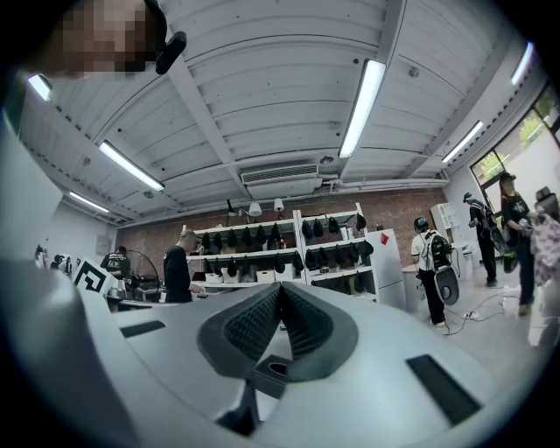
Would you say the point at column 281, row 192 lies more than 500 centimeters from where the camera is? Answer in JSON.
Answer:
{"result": false}
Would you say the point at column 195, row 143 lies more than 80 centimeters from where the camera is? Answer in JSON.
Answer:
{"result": true}
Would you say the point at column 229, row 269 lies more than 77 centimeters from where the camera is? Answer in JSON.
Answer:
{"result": true}
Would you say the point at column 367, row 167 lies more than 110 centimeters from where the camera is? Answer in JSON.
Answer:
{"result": true}
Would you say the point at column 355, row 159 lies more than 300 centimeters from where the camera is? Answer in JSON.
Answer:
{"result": false}
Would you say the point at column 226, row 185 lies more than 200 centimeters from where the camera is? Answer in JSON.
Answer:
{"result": true}
